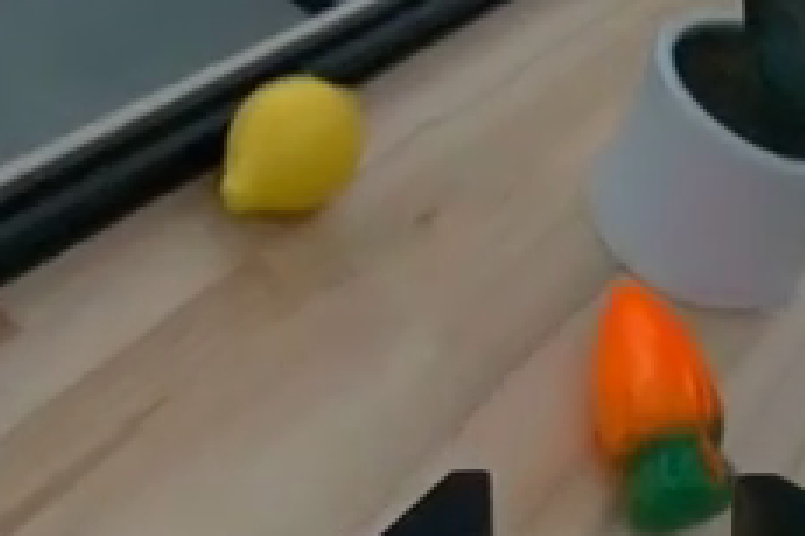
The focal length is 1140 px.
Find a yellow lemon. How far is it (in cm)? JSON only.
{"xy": [292, 145], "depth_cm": 38.3}
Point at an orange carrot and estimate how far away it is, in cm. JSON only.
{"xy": [649, 383], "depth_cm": 36.2}
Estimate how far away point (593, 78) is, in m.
0.52
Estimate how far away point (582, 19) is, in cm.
55.1
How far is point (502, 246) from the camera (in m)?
0.43
